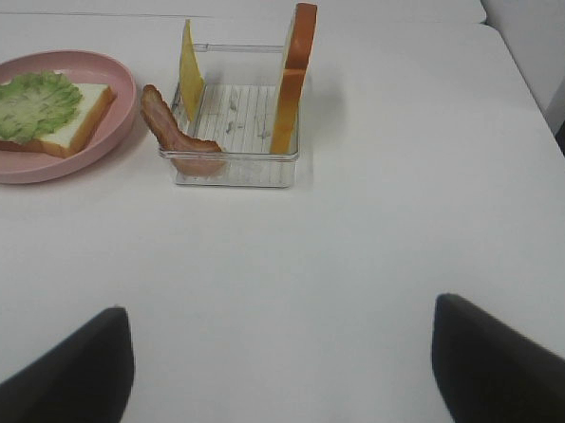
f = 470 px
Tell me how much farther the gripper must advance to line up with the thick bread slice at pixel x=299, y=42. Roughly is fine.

35 centimetres more.

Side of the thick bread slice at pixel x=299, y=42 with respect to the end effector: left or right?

I'm going with right.

